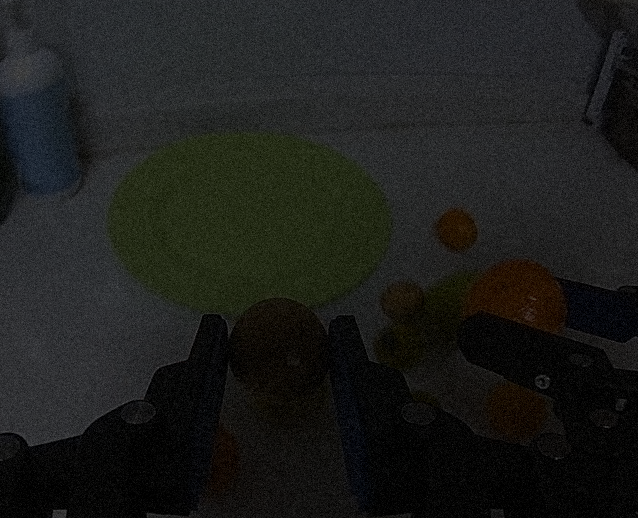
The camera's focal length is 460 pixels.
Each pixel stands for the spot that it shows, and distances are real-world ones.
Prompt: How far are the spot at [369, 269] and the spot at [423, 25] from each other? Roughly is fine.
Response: 31 centimetres

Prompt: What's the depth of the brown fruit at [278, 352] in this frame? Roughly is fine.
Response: 11 centimetres

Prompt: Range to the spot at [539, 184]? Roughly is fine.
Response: 46 centimetres

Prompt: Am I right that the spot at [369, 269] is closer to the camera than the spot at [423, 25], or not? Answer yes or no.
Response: Yes

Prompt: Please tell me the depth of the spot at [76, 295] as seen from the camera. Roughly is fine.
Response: 28 centimetres

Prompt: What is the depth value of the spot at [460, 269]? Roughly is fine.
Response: 35 centimetres

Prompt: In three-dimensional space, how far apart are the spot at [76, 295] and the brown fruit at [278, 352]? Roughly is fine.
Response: 23 centimetres

